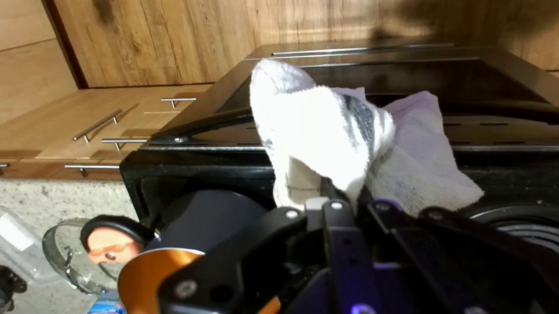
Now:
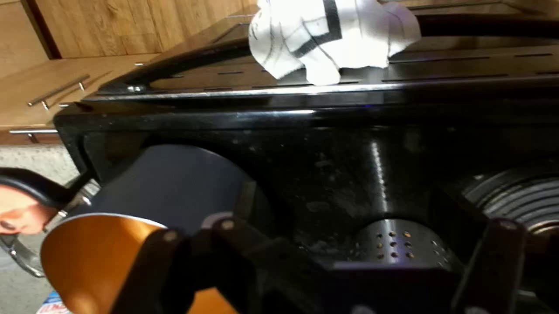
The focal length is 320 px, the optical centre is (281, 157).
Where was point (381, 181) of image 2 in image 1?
hidden
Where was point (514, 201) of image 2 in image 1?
hidden
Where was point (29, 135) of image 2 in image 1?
[81, 169]
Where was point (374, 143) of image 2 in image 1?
hidden
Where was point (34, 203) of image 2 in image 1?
[131, 241]
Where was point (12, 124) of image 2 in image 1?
[60, 156]
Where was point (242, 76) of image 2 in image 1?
hidden
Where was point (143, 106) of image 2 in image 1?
[190, 157]
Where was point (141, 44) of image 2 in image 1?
[162, 76]
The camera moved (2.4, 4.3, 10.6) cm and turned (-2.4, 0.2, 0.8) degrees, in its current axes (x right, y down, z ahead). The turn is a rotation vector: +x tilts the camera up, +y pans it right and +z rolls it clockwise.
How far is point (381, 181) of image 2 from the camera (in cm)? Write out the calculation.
Same point in image 1: hidden, so can't triangulate
Depth: about 36.6 cm
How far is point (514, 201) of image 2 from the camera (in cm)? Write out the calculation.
Same point in image 1: hidden, so can't triangulate
Depth: about 34.8 cm
